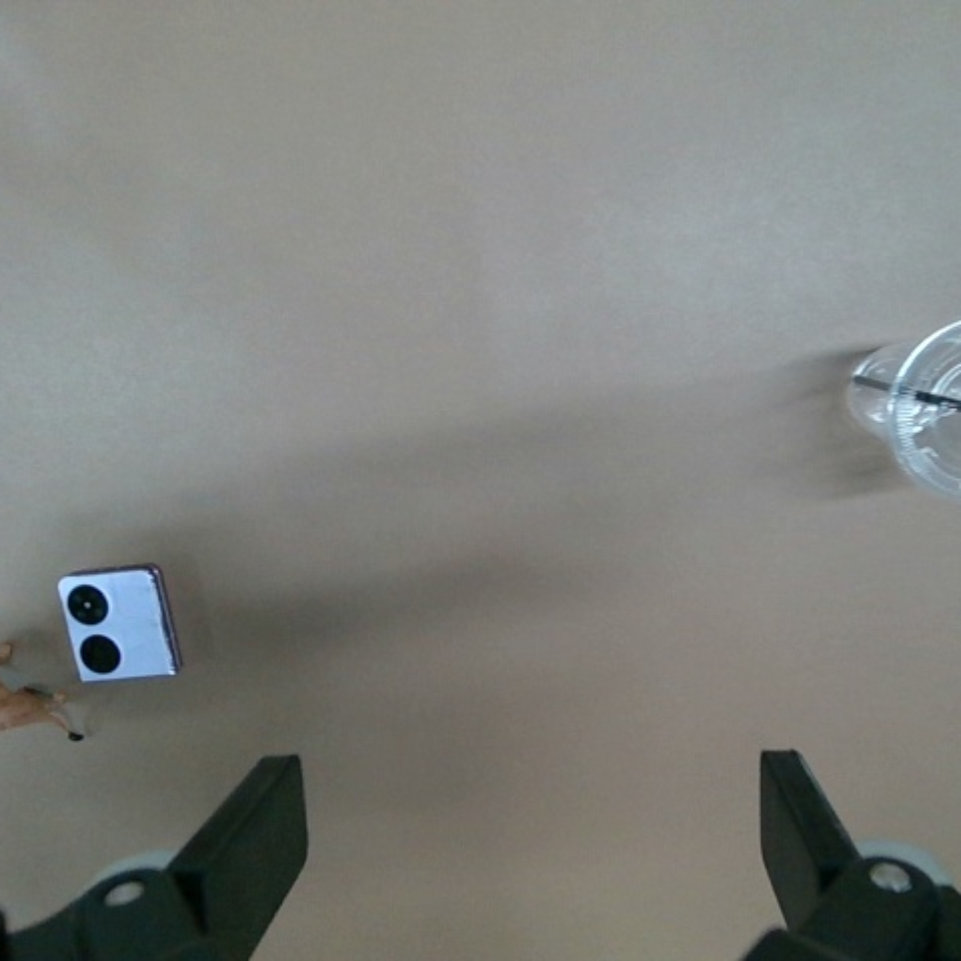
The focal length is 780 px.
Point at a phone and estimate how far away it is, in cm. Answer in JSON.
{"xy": [119, 615], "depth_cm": 57.5}
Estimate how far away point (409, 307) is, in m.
0.540
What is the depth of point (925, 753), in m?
0.584
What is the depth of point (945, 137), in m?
0.501
